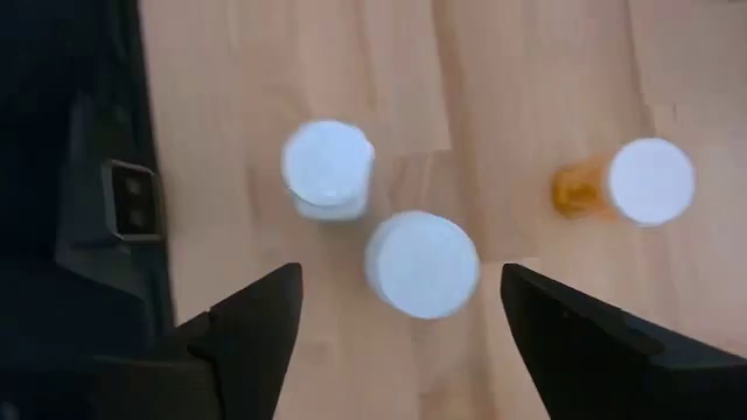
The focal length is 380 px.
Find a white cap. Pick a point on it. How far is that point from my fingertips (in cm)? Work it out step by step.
Where the fingertips would meet: at (409, 276), depth ~ 10.9 cm
White cap: at (651, 173), depth ~ 19.0 cm
Forward = object depth - fingertip depth = 19.0 - 10.9 = 8.1 cm
Right of the fingertips ~ 13.1 cm
Down from the fingertips ~ -3.8 cm
Total distance = sqrt(forward**2 + right**2 + down**2) = sqrt(8.1**2 + 13.1**2 + (-3.8)**2) = 15.9 cm
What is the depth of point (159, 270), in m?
0.241
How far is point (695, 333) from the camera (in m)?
0.257
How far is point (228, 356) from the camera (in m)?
0.062
